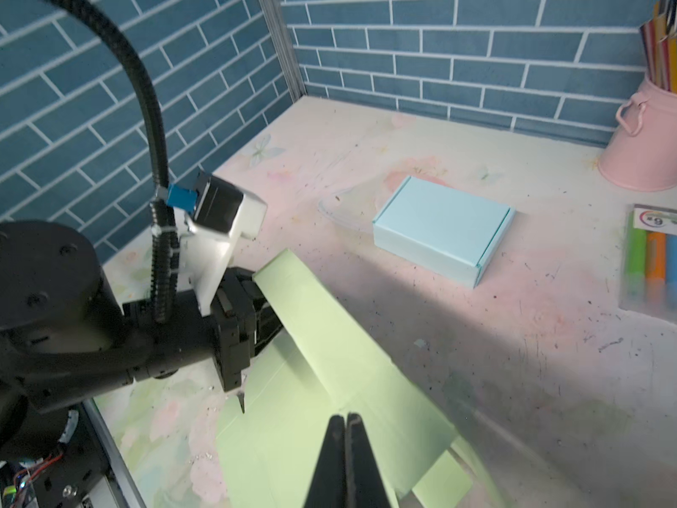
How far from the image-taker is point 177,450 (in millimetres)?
327

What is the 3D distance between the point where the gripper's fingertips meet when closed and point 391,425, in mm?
74

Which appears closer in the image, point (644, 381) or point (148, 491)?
point (644, 381)

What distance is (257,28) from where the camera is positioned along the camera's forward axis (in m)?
0.706

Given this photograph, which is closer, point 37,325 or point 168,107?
point 37,325

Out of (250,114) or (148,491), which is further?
(250,114)

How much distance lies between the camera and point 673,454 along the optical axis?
0.230 m

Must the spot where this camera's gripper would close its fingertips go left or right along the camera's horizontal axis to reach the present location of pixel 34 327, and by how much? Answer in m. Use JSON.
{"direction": "left", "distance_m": 0.134}

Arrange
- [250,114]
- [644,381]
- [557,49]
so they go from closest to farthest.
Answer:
[644,381] → [557,49] → [250,114]

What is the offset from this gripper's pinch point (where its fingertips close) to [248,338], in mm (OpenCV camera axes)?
(-68, 7, 125)

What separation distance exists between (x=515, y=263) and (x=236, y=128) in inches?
27.34

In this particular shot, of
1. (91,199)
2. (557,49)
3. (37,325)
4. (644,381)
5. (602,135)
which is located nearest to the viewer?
(37,325)

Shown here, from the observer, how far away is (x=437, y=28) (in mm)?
518

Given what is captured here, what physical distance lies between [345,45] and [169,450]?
76.1cm

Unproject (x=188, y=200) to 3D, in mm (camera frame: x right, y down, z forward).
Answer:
(-102, -34, 198)

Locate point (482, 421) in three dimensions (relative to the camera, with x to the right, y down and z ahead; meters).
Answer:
(0.142, 0.155, 0.275)

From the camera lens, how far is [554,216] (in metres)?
0.393

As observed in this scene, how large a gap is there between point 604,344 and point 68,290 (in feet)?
1.433

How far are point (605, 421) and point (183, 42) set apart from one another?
854 millimetres

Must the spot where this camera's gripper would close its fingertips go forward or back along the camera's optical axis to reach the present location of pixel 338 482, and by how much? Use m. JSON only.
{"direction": "back", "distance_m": 0.028}

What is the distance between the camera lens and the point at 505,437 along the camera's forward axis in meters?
0.263

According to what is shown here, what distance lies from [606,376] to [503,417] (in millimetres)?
108

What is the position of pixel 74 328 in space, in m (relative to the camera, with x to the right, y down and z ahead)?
(-0.133, 0.035, 0.144)

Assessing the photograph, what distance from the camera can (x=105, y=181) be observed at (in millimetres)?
577

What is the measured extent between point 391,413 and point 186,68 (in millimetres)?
732

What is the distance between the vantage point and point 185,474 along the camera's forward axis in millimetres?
309

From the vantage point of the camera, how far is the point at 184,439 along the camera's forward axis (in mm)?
332
